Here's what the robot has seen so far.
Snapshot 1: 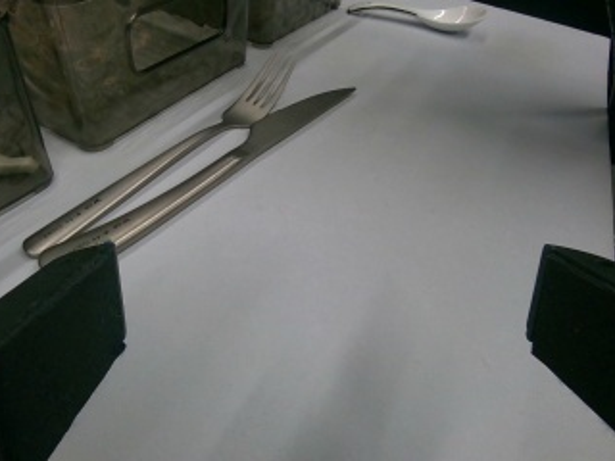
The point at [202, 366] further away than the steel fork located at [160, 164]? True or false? False.
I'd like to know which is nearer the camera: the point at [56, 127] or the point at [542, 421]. The point at [542, 421].
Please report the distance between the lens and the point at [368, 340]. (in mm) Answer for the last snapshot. About 170 mm.
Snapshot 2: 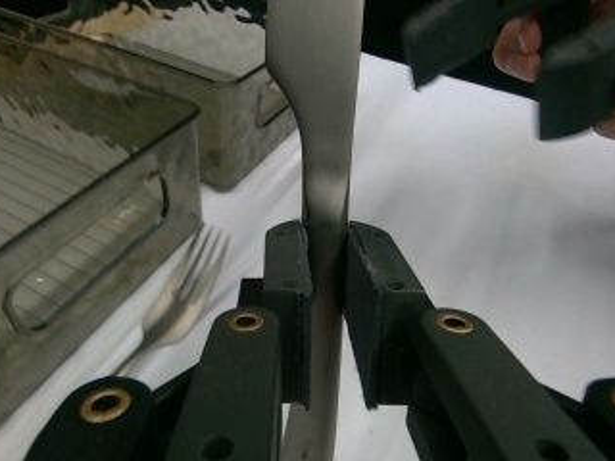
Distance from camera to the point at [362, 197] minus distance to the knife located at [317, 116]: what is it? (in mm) About 199 mm.
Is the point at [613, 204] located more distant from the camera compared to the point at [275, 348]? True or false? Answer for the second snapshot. True.
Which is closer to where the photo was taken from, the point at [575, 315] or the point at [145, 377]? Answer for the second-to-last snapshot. The point at [575, 315].
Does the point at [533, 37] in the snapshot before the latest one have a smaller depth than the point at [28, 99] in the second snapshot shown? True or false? False.
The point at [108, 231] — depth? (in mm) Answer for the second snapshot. About 174 mm.
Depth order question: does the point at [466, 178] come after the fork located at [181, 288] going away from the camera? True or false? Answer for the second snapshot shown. True.
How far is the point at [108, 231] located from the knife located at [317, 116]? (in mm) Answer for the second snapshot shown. About 123 mm.
